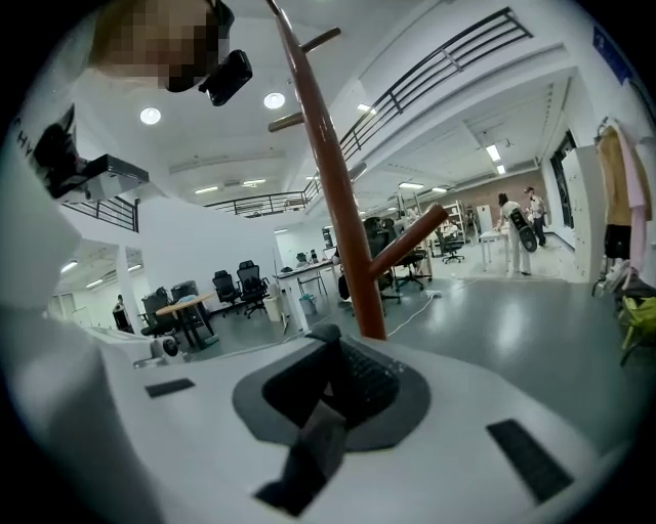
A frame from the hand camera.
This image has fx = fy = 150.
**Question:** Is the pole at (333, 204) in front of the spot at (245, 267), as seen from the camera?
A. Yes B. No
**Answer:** A

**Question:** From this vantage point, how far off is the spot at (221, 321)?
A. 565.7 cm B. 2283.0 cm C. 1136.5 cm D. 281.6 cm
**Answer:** D

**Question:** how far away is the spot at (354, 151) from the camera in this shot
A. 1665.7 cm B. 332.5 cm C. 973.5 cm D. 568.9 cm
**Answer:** B

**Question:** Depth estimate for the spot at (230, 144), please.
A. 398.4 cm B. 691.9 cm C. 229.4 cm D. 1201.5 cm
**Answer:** A

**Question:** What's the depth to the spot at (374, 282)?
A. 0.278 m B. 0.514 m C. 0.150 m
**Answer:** C

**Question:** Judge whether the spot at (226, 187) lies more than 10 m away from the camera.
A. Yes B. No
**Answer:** B

